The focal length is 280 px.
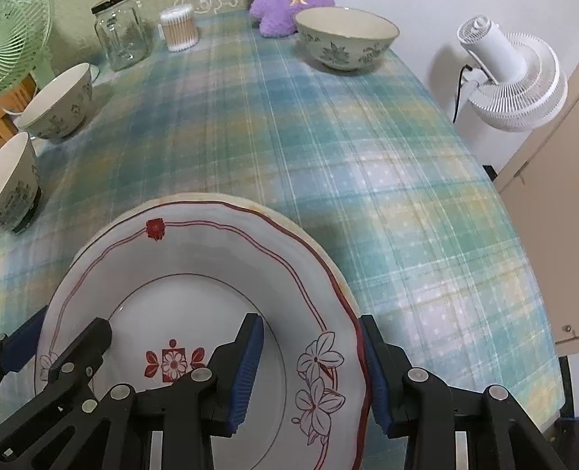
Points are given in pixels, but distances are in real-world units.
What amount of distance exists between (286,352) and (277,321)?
15 millimetres

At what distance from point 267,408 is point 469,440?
0.289 ft

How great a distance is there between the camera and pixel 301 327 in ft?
0.356

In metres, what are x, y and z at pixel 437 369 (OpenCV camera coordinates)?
(0.101, 0.091, 0.154)

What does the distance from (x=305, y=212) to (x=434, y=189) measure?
0.119 metres

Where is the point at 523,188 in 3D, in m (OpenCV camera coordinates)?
(1.024, -0.230, 0.887)

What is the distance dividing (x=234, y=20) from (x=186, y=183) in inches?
16.00

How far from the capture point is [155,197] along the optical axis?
221mm

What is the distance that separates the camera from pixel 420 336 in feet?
0.543

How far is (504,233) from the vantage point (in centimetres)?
20.0

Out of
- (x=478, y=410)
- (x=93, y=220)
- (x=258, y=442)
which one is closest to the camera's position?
(x=478, y=410)

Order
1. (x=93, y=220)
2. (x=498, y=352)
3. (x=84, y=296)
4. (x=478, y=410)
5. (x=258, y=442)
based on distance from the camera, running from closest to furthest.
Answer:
(x=478, y=410) < (x=258, y=442) < (x=84, y=296) < (x=498, y=352) < (x=93, y=220)

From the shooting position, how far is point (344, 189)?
21.9 centimetres

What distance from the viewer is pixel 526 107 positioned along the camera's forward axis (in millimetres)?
365

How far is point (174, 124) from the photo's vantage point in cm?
26.5

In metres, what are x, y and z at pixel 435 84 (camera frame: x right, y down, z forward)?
(0.414, -0.450, 0.643)

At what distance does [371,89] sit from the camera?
28.9 cm

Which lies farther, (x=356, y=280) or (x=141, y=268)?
(x=356, y=280)

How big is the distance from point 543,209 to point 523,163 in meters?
0.217

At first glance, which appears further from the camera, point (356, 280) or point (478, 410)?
point (356, 280)

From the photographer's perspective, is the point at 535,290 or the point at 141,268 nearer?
the point at 141,268

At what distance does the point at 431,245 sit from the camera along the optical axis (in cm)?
19.6

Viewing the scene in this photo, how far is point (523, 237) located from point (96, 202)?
145.0cm
